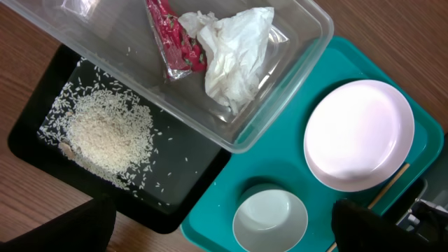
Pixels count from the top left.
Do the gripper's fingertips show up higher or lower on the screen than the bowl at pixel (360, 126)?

In the shot, the gripper's fingertips appear lower than the bowl at pixel (360, 126).

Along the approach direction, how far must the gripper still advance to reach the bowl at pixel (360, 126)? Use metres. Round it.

Close to 0.27m.

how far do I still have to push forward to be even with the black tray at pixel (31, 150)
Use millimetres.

222mm more.

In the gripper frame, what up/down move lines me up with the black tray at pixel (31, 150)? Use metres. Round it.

Go 0.11m down.

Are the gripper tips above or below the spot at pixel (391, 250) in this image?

In the image, the gripper tips are above the spot at pixel (391, 250).

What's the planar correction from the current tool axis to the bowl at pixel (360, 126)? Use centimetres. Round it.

Shift 23cm to the right and 9cm down.

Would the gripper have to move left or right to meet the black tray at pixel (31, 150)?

Left, that's it.

